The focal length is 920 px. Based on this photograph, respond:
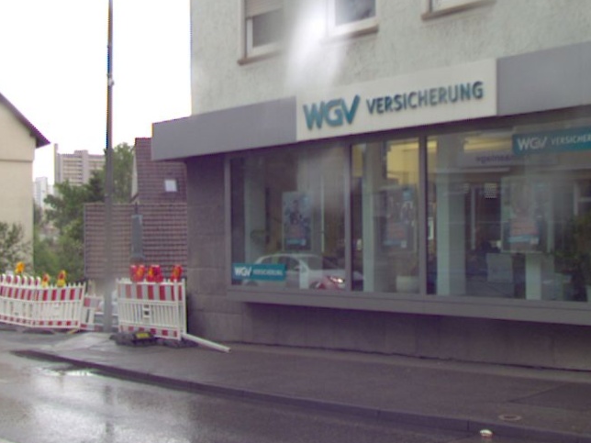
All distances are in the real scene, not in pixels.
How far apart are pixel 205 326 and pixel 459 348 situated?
205 inches

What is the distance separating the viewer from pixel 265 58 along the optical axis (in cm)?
1474

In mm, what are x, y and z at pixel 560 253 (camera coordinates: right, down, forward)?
(3035, 368, 10982)

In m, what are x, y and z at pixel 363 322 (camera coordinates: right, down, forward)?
(0.94, 1.39, 13.13)

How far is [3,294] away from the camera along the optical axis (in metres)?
22.3

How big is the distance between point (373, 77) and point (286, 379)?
4428 mm

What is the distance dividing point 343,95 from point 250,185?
2975 millimetres

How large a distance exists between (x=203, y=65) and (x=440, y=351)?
6.64 meters

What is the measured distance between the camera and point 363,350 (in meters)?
13.2

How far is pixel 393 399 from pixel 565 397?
2.22 m

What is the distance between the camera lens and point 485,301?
37.1 feet

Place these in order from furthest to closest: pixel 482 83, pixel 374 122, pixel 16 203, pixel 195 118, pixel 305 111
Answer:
pixel 16 203 → pixel 195 118 → pixel 305 111 → pixel 374 122 → pixel 482 83

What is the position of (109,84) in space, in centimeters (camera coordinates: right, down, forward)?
(-390, -278, 1895)

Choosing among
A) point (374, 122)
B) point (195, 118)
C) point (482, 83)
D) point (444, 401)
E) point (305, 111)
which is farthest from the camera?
point (195, 118)

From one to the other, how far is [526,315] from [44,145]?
122ft

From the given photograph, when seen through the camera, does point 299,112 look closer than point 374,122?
No

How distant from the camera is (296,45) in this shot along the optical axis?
46.7 feet

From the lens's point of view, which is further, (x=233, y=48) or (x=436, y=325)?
(x=233, y=48)

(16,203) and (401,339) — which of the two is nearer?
(401,339)

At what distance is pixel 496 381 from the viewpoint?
10826mm

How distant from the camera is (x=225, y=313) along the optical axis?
15331mm

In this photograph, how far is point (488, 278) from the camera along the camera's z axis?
13.1 metres

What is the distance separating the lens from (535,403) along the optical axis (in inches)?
366
